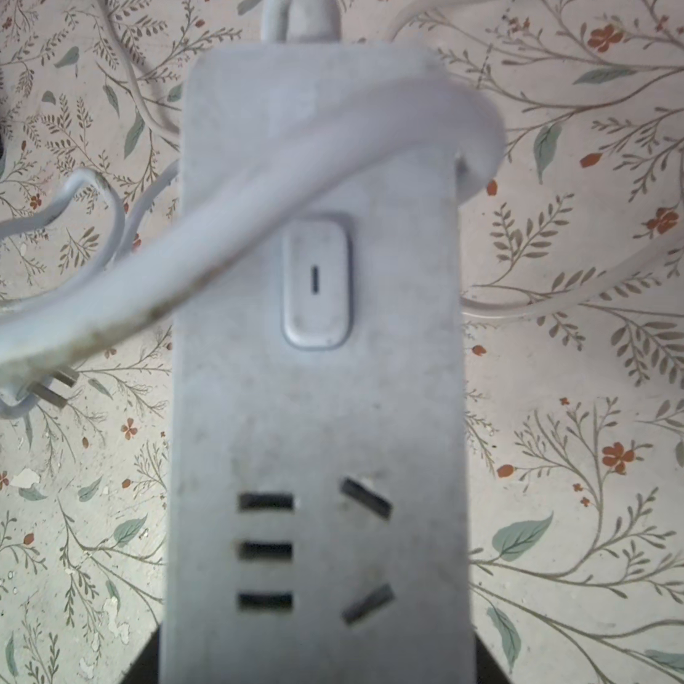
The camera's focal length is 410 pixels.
The span of the switch from edge to edge is 10 millimeters.
The object referred to as the switch is roughly 19 millimeters long.
The picture puts the switch at a depth of 64 millimeters.
